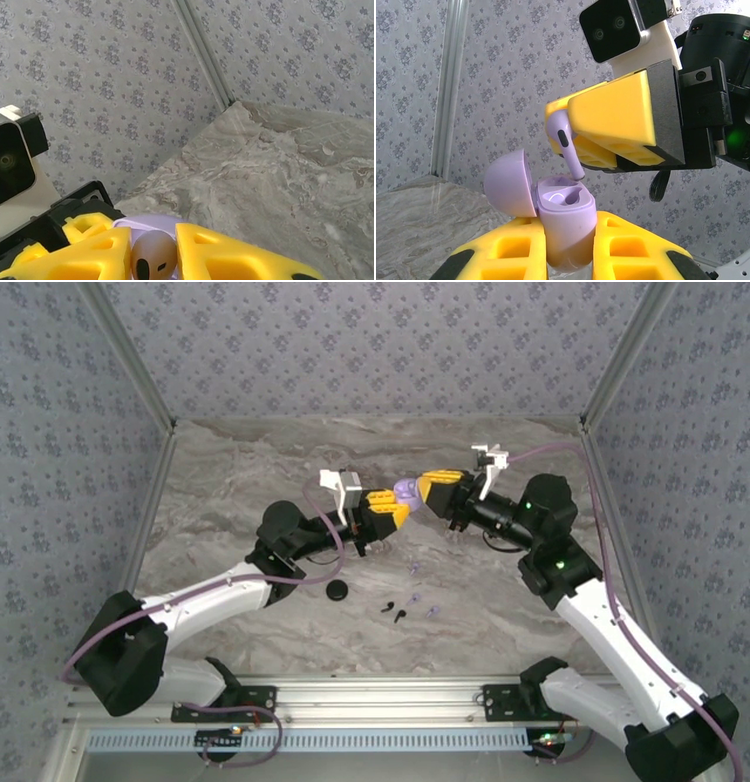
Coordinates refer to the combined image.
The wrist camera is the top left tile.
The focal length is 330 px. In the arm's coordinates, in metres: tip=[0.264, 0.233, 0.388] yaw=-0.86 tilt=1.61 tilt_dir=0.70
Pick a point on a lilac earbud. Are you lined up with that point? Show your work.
Lilac earbud: pixel (154, 257)
Going straight down, the gripper lands at: (152, 240)
Offset right in the image ≈ 0.003 m
Offset up in the image ≈ -0.012 m
Image right, in the arm's axes = (cos(yaw), sin(yaw)) = (cos(-0.86), sin(-0.86)) = (0.652, -0.758)
Image up, in the arm's axes = (-sin(yaw), cos(yaw)) = (0.758, 0.652)
Move = offset right × image right + offset up × image up = 0.003 × (0.652, -0.758) + (-0.012) × (0.758, 0.652) = (-0.007, -0.010) m
New position = tip + move = (0.264, 0.233) + (-0.007, -0.010) = (0.257, 0.223) m
Length of the move = √((-0.007)² + (-0.010)²) = 0.012 m
Lined up (within 0.02 m)? 0.012 < 0.02, so yes
